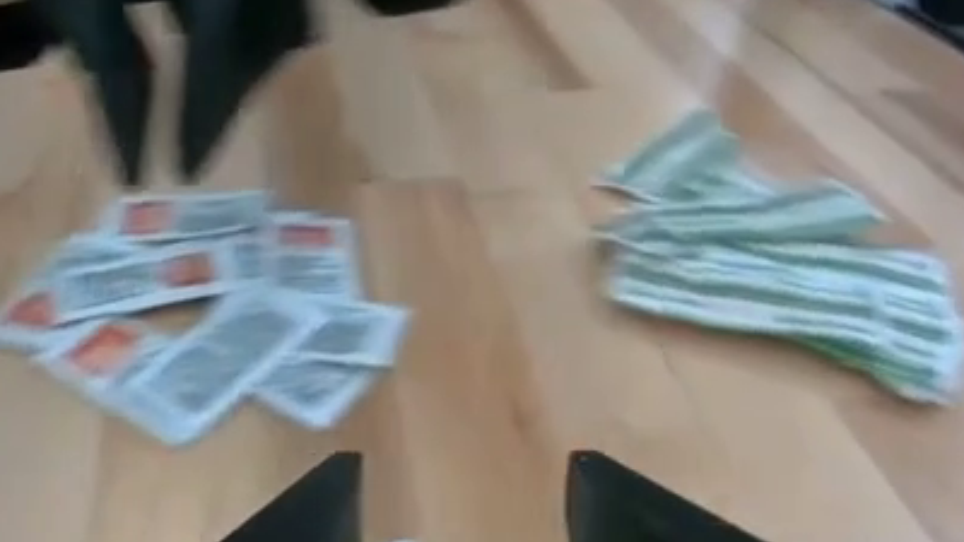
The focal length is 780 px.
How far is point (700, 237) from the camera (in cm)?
28.4
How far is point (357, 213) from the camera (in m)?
0.313
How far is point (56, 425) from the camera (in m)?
0.227
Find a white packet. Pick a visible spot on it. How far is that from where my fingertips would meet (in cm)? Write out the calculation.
Where the fingertips would meet: at (470, 492), depth: about 11.0 cm
White packet: at (169, 215), depth: about 30.9 cm
Forward = object depth - fingertip depth = 30.9 - 11.0 = 19.9 cm
Right of the fingertips: about -10.0 cm
Down from the fingertips: about -7.5 cm
Straight-line distance = sqrt(forward^2 + right^2 + down^2) = sqrt(19.9^2 + (-10.0)^2 + (-7.5)^2) = 23.5 cm
